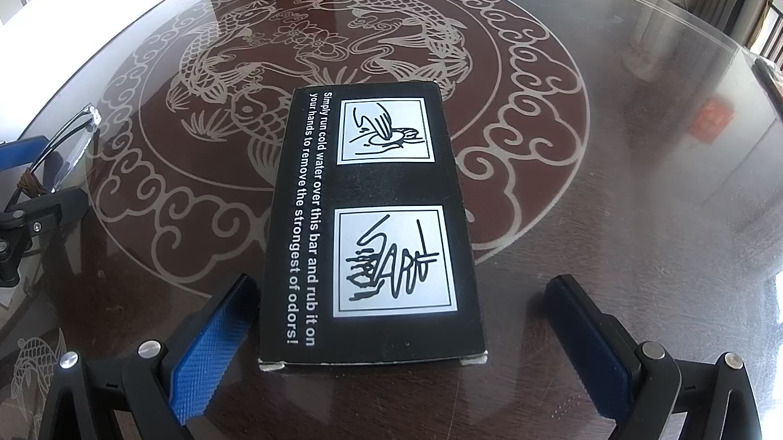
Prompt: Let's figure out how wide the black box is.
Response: About 5.2cm across.

